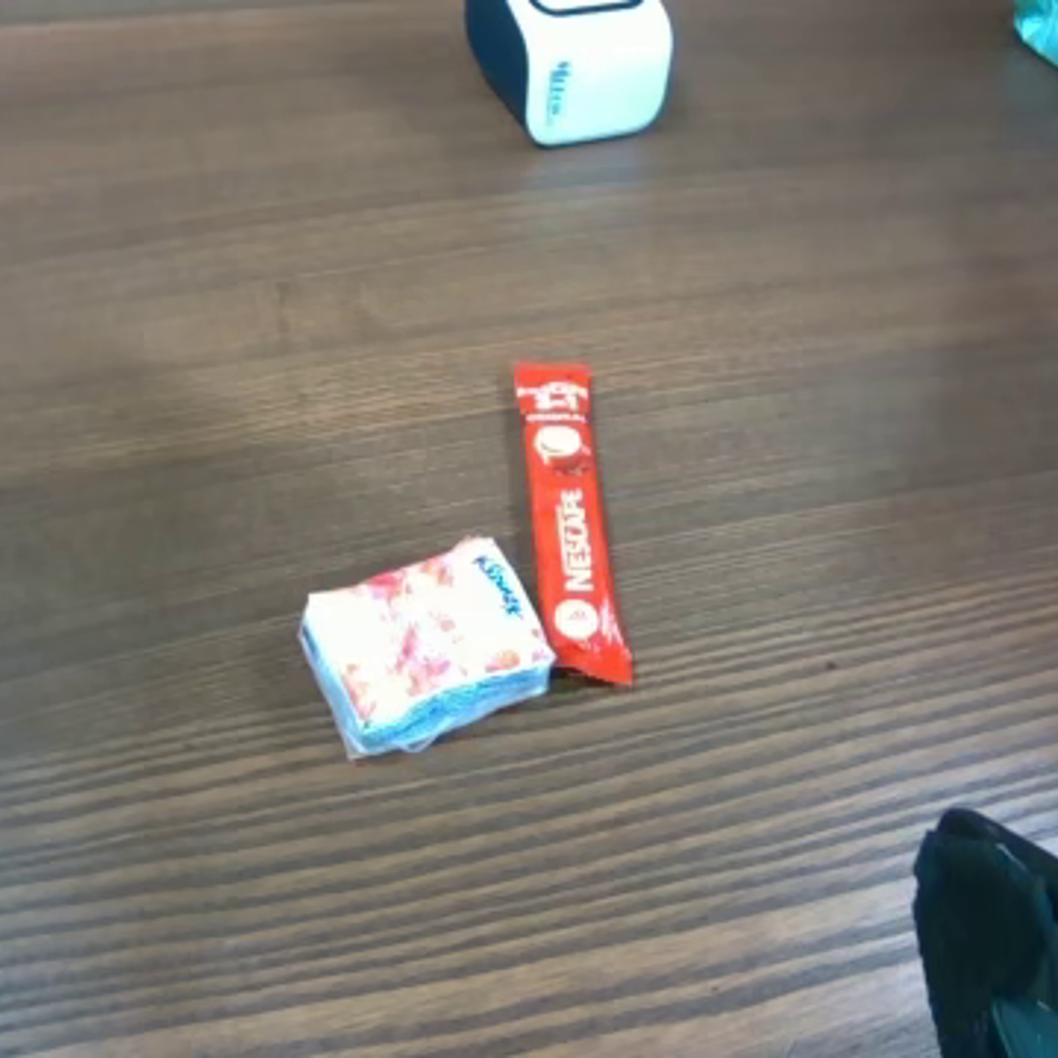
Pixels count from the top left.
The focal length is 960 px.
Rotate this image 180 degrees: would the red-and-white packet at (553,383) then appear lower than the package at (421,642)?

Yes.

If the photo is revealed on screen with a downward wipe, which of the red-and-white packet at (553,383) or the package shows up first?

The red-and-white packet.

